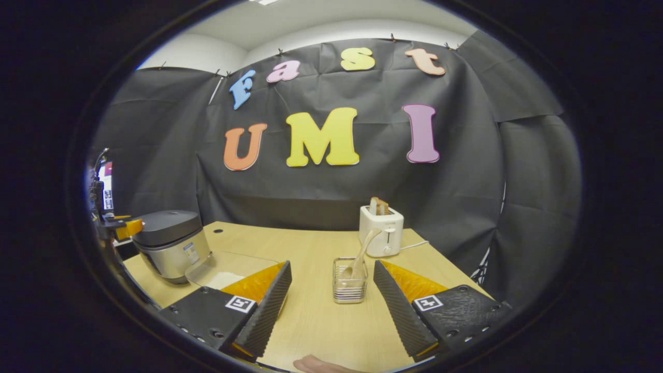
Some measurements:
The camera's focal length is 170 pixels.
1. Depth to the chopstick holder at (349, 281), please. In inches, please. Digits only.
12.8
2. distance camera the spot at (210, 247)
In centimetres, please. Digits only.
60.8
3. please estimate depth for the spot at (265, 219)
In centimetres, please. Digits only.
91.8
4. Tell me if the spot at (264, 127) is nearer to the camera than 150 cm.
yes
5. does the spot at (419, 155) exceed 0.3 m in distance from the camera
yes
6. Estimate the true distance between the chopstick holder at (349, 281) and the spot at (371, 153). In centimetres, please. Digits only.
60.2
